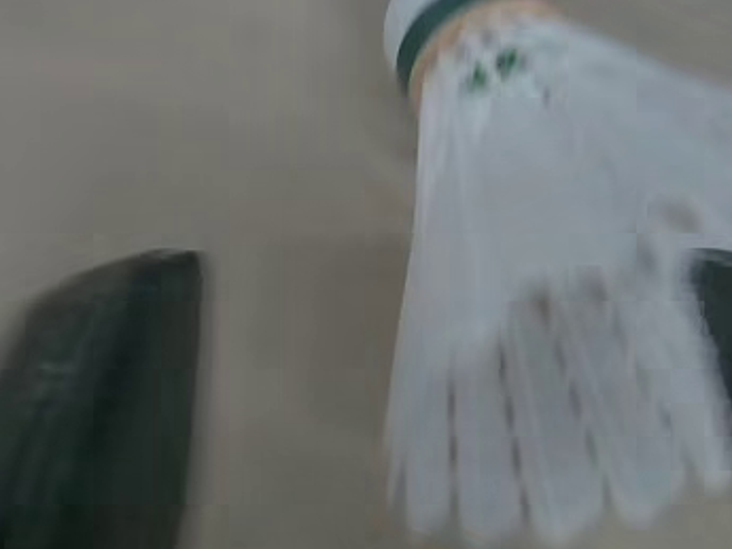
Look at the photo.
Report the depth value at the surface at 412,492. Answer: The surface at 412,492 sits about 0.100 m away.
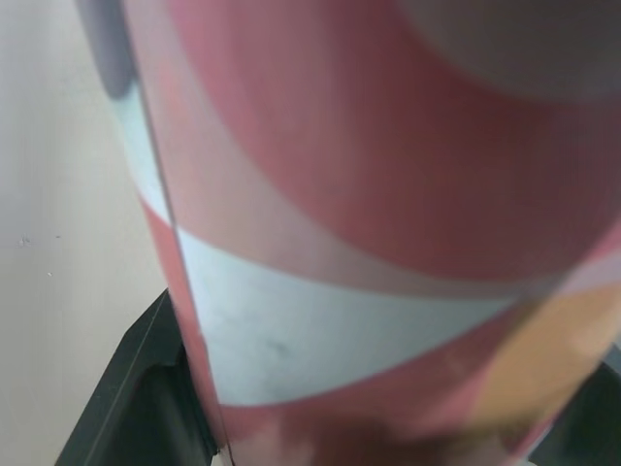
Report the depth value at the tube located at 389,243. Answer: The tube located at 389,243 sits about 0.047 m away.
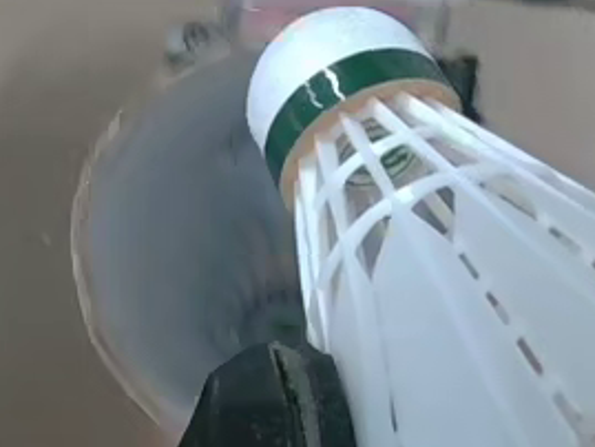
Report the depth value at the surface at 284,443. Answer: The surface at 284,443 sits about 0.065 m away.
